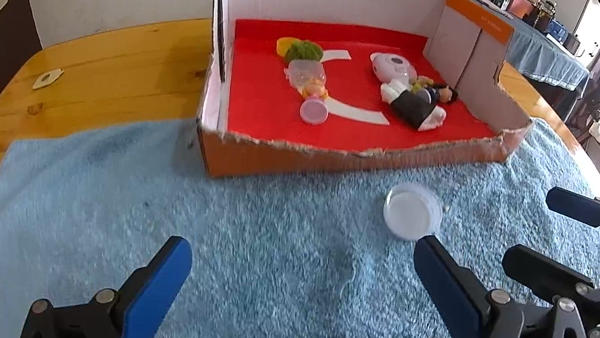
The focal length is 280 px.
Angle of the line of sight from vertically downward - 38 degrees
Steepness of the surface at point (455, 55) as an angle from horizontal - 85 degrees
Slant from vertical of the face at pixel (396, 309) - 86 degrees
